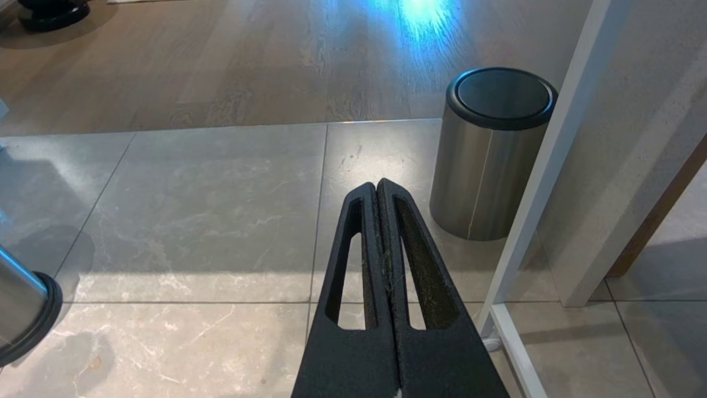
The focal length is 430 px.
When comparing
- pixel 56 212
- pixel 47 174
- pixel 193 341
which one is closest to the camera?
pixel 193 341

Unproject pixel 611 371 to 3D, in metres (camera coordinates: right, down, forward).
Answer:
(0.460, 0.307, 0.747)

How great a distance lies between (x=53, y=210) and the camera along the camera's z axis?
1.066m

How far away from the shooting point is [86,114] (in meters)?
1.350

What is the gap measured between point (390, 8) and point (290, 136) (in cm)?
85.1

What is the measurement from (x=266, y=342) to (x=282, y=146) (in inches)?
22.68

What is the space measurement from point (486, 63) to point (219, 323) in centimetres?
116.0

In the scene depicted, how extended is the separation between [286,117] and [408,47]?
1.816 ft

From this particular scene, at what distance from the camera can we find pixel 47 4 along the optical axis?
1774 mm

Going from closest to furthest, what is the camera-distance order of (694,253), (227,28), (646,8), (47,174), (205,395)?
1. (646,8)
2. (205,395)
3. (694,253)
4. (47,174)
5. (227,28)

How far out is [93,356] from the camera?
79.5 centimetres

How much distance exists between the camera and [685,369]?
29.35 inches

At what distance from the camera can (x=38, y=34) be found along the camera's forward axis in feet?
5.868

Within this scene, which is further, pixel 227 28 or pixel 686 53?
pixel 227 28

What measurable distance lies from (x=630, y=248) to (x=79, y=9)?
2230 mm

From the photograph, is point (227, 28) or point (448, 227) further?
point (227, 28)

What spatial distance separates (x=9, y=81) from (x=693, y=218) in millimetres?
2179

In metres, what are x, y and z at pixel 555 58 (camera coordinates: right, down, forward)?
(0.401, -0.278, 0.853)

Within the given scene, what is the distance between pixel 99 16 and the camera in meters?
1.861

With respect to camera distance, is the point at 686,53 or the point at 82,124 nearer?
the point at 686,53

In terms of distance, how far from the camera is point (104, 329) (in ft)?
2.732

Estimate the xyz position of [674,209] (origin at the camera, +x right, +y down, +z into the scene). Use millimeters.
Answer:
(740, 24, 983)

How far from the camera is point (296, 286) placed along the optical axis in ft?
2.889
